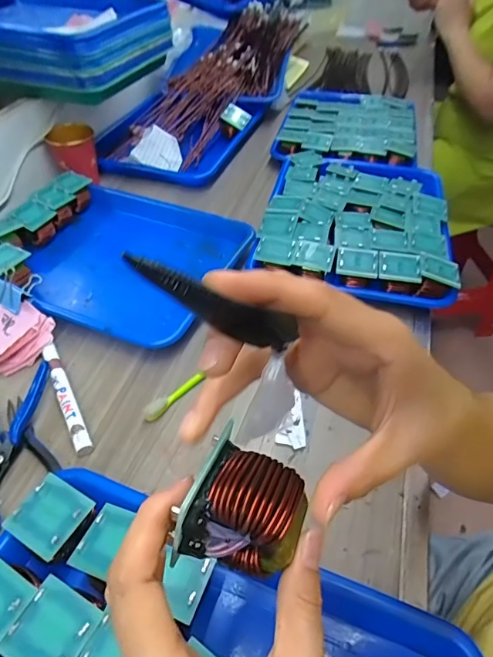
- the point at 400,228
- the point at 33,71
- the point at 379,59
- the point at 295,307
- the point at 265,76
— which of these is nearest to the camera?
the point at 295,307

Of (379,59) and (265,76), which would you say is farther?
(379,59)

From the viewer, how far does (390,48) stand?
1.536m

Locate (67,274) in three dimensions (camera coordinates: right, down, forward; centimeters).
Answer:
(-23.4, -7.1, 57.9)

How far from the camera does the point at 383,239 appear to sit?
548 mm

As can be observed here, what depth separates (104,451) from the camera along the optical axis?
0.399 metres

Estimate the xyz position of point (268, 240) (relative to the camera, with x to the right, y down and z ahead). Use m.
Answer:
(0.028, -0.110, 0.551)

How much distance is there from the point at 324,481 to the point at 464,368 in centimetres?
164.9

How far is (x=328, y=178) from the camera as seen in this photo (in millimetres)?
659

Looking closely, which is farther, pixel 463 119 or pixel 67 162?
pixel 463 119

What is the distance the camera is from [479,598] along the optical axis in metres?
0.390

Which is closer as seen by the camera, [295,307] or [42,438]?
[295,307]

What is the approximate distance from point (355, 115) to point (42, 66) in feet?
1.831

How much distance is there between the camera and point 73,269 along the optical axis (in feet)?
1.930

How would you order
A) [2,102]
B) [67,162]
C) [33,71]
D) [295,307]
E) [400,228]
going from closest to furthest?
1. [295,307]
2. [400,228]
3. [33,71]
4. [67,162]
5. [2,102]

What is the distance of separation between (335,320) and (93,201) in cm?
62.1

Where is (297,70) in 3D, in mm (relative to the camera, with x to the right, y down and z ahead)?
(153, -775, 1328)

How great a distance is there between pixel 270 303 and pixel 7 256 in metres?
0.488

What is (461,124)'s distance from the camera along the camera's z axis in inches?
44.42

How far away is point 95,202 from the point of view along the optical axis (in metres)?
0.682

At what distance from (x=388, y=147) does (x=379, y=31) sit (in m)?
1.152

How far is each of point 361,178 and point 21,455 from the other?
57.3 cm

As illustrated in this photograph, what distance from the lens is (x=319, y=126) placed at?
815 mm
